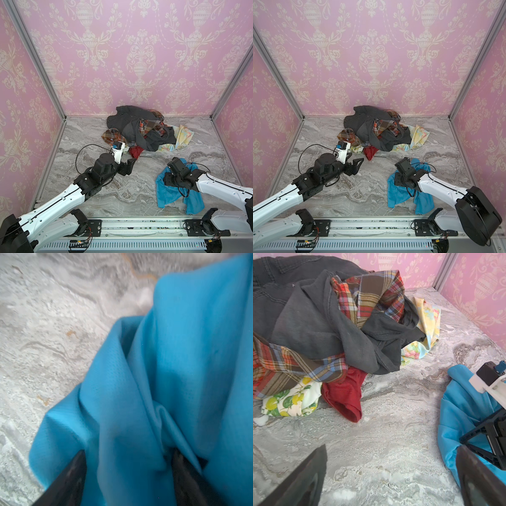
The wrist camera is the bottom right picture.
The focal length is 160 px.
(1) The gripper tips — how far from the white lemon-print scrap at (290,400), in mm?
Solution: About 236 mm
